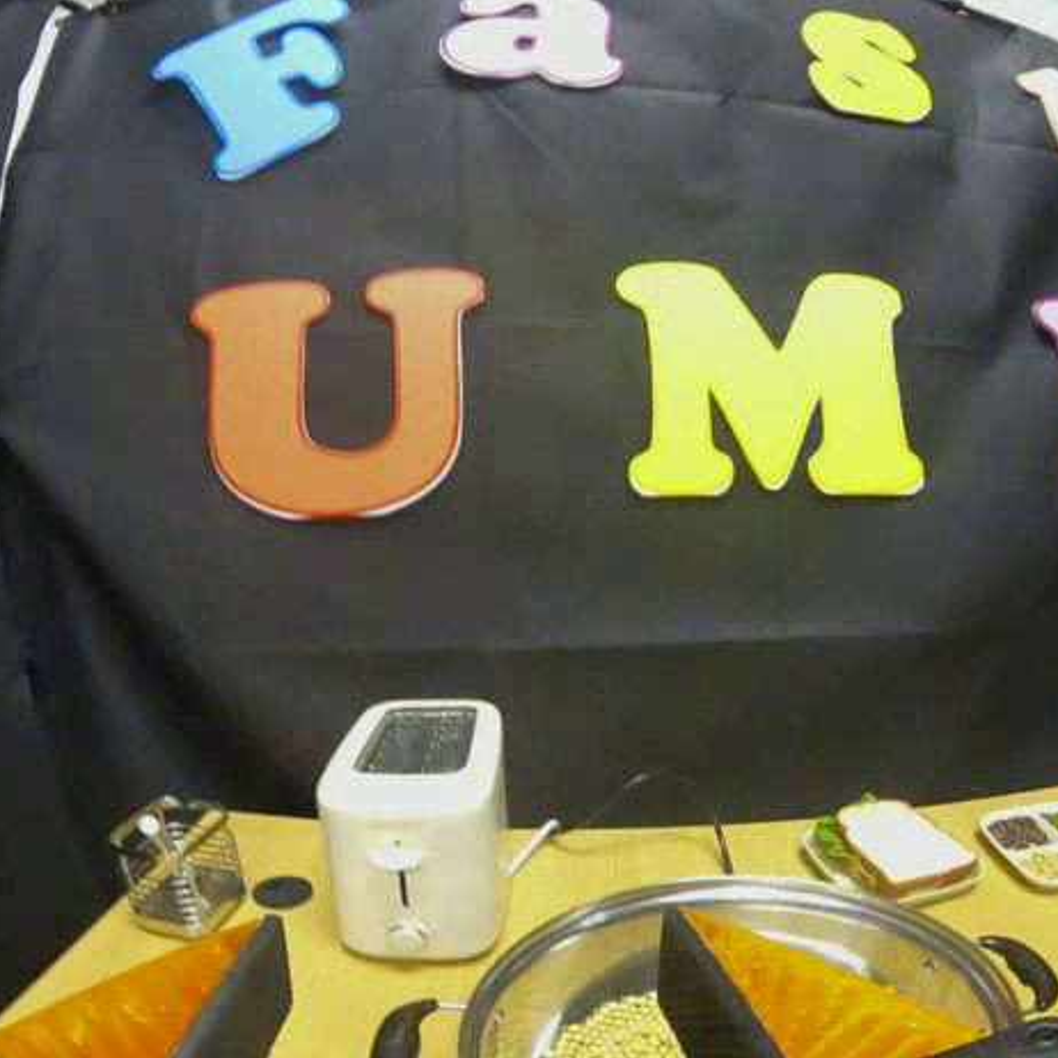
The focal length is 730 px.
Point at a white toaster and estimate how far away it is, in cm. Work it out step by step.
Position in the image: (411, 827)
Opposite edges: (324, 831), (507, 831)
Span in the image = 507 - 324 = 183 px
Real span ≈ 12.0 cm
Depth = focal length × real span / span in the image = 730 × 12.0 / 183 = 47.9 cm
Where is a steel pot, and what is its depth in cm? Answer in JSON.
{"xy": [546, 983], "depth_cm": 31.7}
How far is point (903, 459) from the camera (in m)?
0.73
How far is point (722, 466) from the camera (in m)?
0.74
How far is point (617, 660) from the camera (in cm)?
75.5
